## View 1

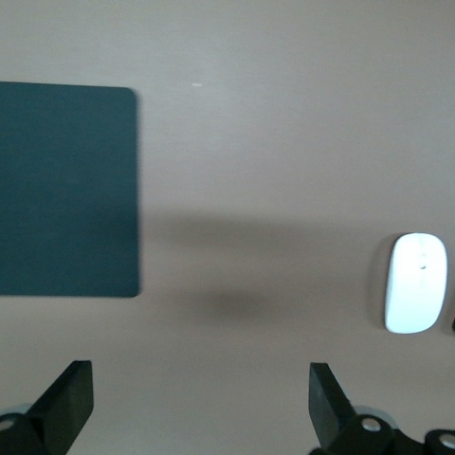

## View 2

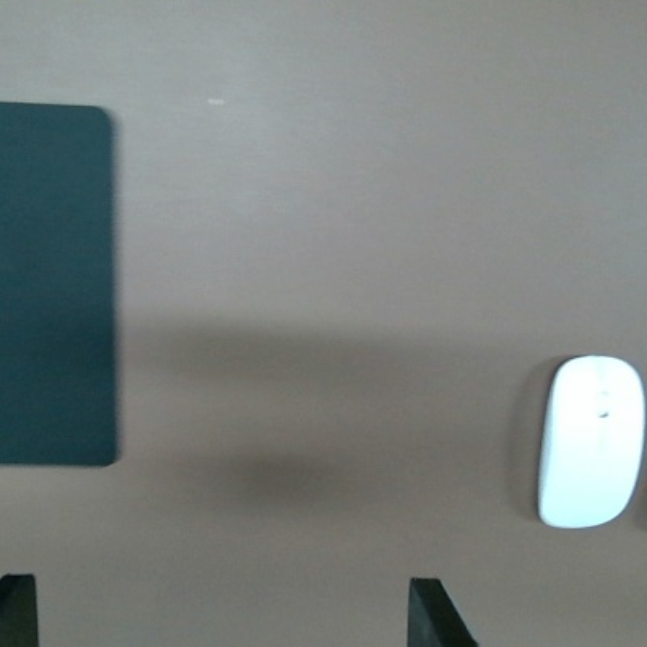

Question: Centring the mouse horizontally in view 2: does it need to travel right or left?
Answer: left

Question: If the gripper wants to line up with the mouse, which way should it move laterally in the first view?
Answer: right

